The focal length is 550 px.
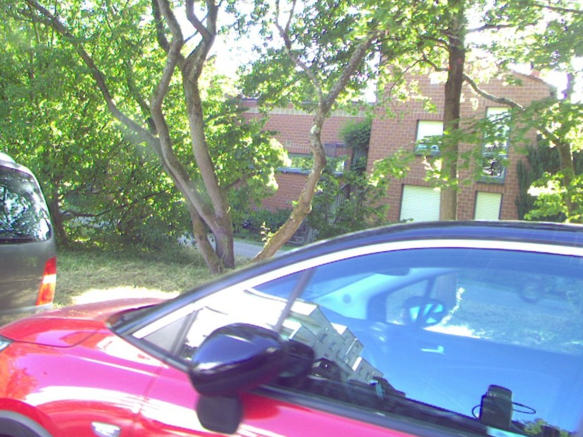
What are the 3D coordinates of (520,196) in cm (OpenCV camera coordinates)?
(733, -68, 1823)

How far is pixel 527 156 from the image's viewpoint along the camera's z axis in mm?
4525

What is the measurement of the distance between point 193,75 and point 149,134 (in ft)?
4.78

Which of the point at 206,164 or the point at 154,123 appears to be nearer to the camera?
the point at 206,164

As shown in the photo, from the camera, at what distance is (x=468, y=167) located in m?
4.78

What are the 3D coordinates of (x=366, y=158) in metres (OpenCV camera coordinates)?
(2.91, -2.29, 21.90)

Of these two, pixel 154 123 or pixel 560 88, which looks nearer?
pixel 560 88

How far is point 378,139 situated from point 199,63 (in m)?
14.4

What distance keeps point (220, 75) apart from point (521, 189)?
10.2 meters

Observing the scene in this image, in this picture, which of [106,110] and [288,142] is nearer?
[106,110]

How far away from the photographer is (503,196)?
1858 cm

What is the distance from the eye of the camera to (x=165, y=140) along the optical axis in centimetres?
846

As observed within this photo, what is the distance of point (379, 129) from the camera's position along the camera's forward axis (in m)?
20.4

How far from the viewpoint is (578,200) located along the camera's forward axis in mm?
8693

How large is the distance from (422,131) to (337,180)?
32.0ft

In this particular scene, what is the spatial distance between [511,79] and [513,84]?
0.31 feet

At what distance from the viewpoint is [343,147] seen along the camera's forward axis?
2310cm

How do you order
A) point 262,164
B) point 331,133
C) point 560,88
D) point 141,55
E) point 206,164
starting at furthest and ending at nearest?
1. point 331,133
2. point 262,164
3. point 141,55
4. point 206,164
5. point 560,88

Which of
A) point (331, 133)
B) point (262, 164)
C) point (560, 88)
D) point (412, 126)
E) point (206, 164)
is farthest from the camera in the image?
point (331, 133)

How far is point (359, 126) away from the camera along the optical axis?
70.5ft

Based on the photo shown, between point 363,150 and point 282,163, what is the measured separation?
1130 cm

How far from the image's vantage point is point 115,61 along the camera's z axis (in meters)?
8.79

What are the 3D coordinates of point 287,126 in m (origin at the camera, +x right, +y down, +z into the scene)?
(-0.19, -3.93, 24.38)
